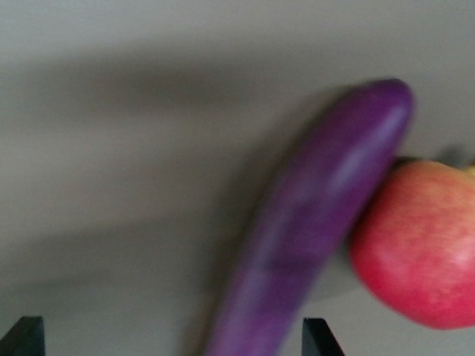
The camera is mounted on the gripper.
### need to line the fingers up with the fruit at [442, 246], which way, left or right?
right

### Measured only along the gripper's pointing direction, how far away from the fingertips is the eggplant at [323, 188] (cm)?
3cm

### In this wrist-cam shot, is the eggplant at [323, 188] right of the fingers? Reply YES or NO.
YES

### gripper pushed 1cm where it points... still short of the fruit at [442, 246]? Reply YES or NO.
YES

